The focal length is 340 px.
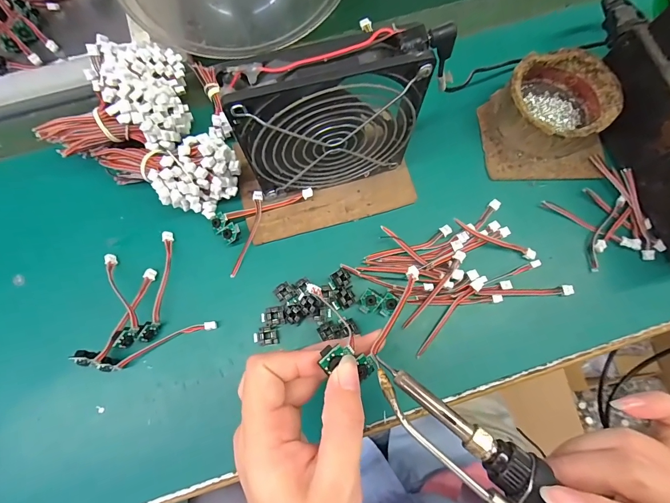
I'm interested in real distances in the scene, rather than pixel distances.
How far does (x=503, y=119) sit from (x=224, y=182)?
24.8 centimetres

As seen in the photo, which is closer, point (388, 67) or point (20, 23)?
point (388, 67)

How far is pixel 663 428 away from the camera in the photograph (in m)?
0.171

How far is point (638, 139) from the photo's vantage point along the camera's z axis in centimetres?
27.3

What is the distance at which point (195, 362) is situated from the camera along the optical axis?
26.2 cm

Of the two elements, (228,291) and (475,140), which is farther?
(475,140)

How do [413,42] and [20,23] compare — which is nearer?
[413,42]

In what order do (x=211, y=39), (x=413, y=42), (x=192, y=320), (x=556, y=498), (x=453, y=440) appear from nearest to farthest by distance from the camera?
(x=556, y=498), (x=413, y=42), (x=192, y=320), (x=211, y=39), (x=453, y=440)

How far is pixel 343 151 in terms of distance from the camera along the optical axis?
0.245m

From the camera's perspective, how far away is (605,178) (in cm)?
29.2

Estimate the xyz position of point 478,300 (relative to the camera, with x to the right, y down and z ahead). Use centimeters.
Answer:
(11.4, 3.9, 27.1)

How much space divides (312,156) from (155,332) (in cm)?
18.0

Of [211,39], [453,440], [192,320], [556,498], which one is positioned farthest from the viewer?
[453,440]

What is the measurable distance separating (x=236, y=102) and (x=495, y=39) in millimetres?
301

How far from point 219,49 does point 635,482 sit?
1.326 feet

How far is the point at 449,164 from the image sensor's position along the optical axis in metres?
0.316

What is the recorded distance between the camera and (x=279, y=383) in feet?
0.537

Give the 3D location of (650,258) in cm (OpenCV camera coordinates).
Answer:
(25.5, 0.6, 27.6)

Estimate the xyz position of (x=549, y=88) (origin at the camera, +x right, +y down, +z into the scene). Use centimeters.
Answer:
(20.0, -15.1, 31.7)

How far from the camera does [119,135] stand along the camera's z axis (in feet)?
0.900

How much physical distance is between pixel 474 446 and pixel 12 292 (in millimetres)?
347

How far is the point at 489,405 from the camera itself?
43.8cm

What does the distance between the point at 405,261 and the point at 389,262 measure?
13 millimetres
